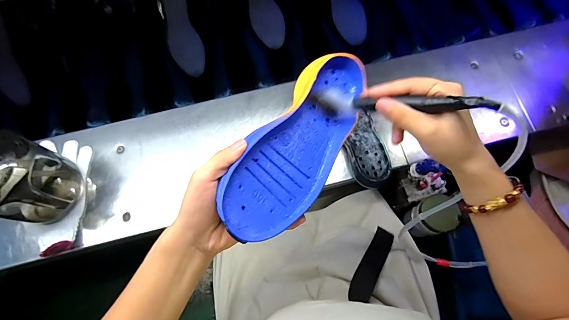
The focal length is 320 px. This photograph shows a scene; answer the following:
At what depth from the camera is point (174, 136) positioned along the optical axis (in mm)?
629

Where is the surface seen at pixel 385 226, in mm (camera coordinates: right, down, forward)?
(185, 121, 583)

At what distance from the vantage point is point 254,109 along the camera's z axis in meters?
0.646

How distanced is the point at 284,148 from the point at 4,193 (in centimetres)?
41.3

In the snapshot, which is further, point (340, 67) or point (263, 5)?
point (263, 5)

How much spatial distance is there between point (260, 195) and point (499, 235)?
239 mm

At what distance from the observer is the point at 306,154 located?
34.0cm

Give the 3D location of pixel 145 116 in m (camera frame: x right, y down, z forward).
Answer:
(-0.281, -0.088, 0.642)

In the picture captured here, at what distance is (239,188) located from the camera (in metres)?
0.294

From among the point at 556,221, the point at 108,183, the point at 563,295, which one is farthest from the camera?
the point at 556,221

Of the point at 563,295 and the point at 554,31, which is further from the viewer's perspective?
the point at 554,31

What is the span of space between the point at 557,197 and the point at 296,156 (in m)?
0.733

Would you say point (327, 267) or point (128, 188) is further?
point (128, 188)

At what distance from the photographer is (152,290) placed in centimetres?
27.8

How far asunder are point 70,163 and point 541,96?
963mm

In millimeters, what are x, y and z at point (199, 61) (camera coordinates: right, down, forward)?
(-188, -219, 707)

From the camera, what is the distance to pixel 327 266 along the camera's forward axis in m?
0.518

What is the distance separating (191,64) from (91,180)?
31.5cm

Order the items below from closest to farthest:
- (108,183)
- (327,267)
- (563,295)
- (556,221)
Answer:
1. (563,295)
2. (327,267)
3. (108,183)
4. (556,221)

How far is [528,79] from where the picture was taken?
69.1 cm

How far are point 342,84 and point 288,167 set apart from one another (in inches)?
5.28

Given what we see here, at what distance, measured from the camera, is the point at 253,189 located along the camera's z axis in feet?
0.993

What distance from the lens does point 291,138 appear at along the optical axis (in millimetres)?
332
